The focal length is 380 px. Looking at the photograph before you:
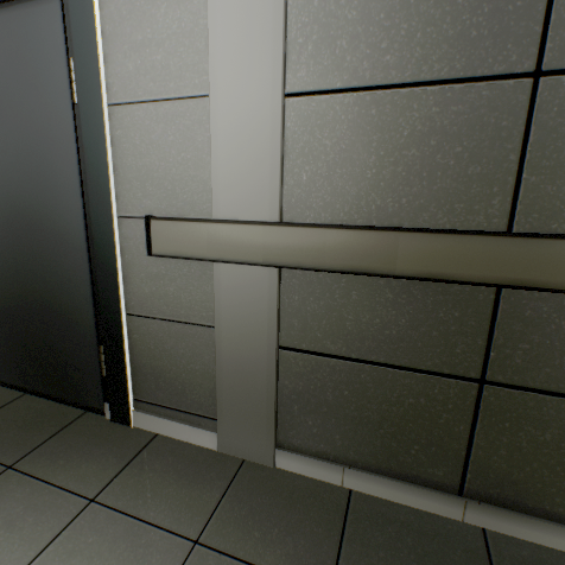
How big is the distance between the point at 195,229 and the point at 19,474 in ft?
4.54

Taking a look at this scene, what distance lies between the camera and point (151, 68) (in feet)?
4.96

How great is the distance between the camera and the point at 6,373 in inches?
88.5

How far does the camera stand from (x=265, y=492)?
64.9 inches

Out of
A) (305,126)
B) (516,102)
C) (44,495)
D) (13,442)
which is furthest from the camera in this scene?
(13,442)

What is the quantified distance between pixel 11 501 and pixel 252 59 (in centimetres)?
201

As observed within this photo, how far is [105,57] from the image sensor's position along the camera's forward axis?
5.12 feet

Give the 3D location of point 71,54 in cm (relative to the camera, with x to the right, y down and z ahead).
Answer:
(-94, -101, 159)

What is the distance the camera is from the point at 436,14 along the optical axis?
4.00 ft

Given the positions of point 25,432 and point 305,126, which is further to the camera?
point 25,432

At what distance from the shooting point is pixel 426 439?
1.57 meters

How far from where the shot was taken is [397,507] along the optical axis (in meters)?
1.63

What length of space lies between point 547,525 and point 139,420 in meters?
1.81

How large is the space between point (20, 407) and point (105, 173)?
151 centimetres

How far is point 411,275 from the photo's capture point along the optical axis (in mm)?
1374

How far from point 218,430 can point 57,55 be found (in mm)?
1885

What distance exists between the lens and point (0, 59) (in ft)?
5.56

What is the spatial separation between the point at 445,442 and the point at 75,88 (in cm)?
215

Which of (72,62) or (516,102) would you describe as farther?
(72,62)

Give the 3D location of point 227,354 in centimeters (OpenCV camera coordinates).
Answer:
(-26, 33, 171)

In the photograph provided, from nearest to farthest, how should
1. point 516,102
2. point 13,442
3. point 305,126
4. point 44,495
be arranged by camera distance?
1. point 516,102
2. point 305,126
3. point 44,495
4. point 13,442

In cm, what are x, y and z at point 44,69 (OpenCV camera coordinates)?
(-110, -98, 164)

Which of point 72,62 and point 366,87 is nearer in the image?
point 366,87
